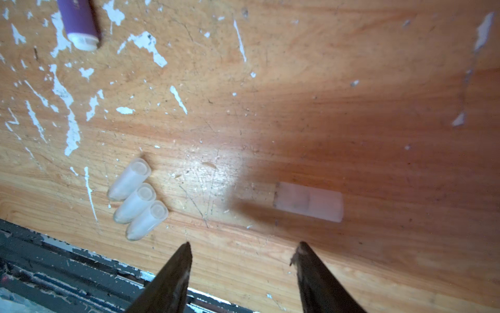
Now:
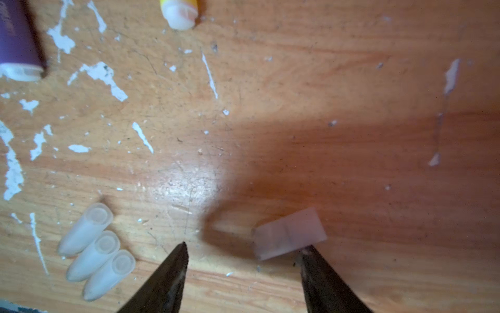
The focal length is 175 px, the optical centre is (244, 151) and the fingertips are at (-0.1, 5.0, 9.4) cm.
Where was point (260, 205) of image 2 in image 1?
[281, 162]
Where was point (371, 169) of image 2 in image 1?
[391, 129]
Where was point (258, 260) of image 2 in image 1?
[277, 213]
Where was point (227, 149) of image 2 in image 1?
[253, 110]
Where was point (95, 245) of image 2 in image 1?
[137, 193]
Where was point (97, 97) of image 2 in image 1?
[141, 64]
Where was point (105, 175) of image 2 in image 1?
[146, 134]
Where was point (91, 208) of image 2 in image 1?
[134, 161]
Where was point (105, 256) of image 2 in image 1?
[145, 202]
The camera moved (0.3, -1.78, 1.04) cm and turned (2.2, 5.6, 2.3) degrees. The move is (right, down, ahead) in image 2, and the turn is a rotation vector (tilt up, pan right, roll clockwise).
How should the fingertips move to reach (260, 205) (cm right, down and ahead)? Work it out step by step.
Match in image 1: (281, 162)
Lens distortion: small
Corrected for the turn = (281, 162) rotated by (-2.2, -5.6, -2.3) degrees = (264, 167)
Disparity in y = 167 - 205 = -38 px
Pixels from centre = 167 - 151 = 16 px
Depth = (focal length * move down - pixels from centre * move ahead) / disparity = (175 * (-1.78) - 16 * 1.04) / (-38) = (-311.5 - 16.64) / (-38) = -328.14 / (-38) = 8.6 cm
Right of the camera ≈ 0.8 cm
Down from the camera ≈ 2.5 cm
From the fingertips = (right, down, depth) - fingertips = (0.8, 2.5, 8.6) - (-0.1, 5.0, 9.4) = (0.9, -2.5, -0.8) cm
Between the fingers? no
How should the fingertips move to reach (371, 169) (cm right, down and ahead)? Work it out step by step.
Match in image 1: (391, 129)
Lens distortion: small
Corrected for the turn = (391, 129) rotated by (-2.2, -5.6, -2.3) degrees = (363, 132)
Disparity in y = 132 - 169 = -37 px
Pixels from centre = 132 - 151 = -19 px
Depth = (focal length * move down - pixels from centre * move ahead) / disparity = (175 * (-1.78) - (-19) * 1.04) / (-37) = (-311.5 - (-19.76)) / (-37) = -291.74 / (-37) = 7.9 cm
Right of the camera = (x - centre x) * depth / focal length = (371 - 244) * 7.9 / 175 = 5.7 cm
Down from the camera = (y - centre y) * depth / focal length = (169 - 151) * 7.9 / 175 = 0.8 cm
From the fingertips = (right, down, depth) - fingertips = (5.7, 0.8, 7.9) - (-0.1, 5.0, 9.4) = (5.8, -4.2, -1.5) cm
Between the fingers? no
